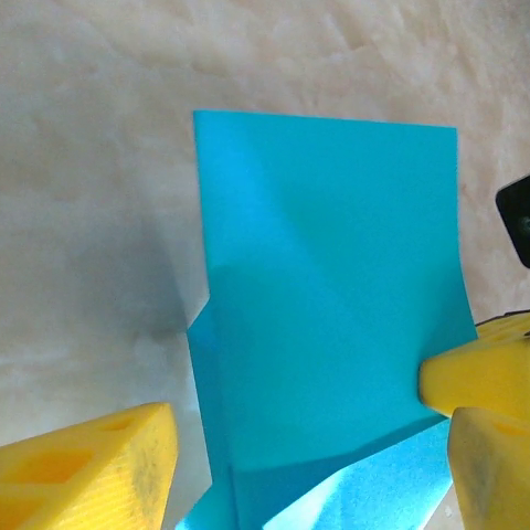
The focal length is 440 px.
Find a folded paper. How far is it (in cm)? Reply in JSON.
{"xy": [328, 299], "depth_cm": 12.4}
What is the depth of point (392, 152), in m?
0.133
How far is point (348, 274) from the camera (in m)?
0.128
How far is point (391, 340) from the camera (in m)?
0.137
